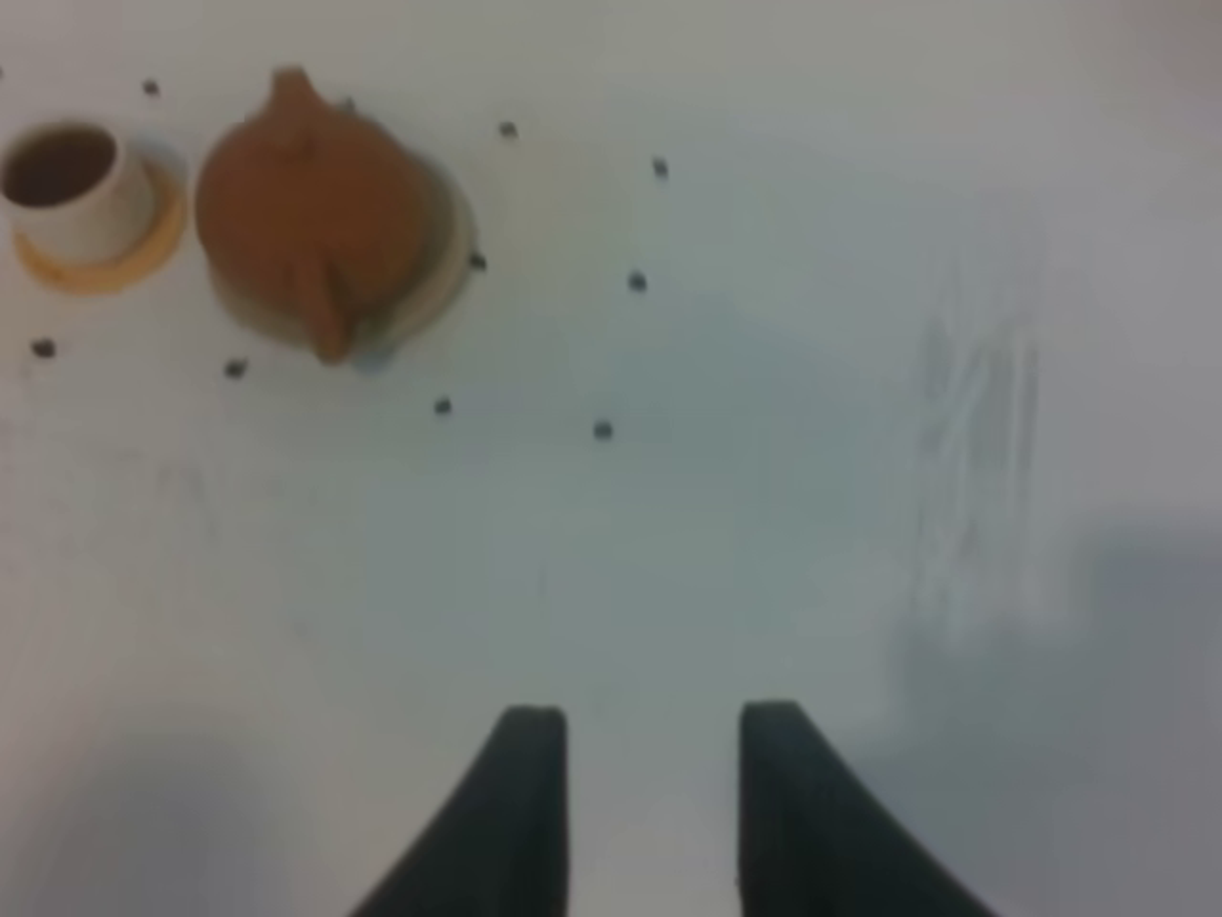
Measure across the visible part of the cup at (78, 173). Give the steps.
Real size: about 5.9 cm
Edges: (78, 121), (78, 264)
Size in pixels = 264 - 121 = 143 px
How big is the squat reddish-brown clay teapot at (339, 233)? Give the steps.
Real size: about 8.8 cm
Edges: (224, 140), (406, 288)
Size in pixels = sqrt((406 - 224)^2 + (288 - 140)^2) = 235 px
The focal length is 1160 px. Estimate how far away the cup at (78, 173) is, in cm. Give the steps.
Depth = focal length * real size / size in pixels = 1160 * 5.9 / 143 = 47.9 cm
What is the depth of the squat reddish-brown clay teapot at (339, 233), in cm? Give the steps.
Depth = focal length * real size / size in pixels = 1160 * 8.8 / 235 = 43.4 cm
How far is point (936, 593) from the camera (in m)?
0.434
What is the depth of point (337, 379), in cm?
46.5
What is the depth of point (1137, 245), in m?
0.499
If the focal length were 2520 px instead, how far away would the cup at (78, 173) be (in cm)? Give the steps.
Depth = focal length * real size / size in pixels = 2520 * 5.9 / 143 = 104.0 cm
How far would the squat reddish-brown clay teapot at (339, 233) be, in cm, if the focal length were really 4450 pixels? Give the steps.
Depth = focal length * real size / size in pixels = 4450 * 8.8 / 235 = 166.6 cm
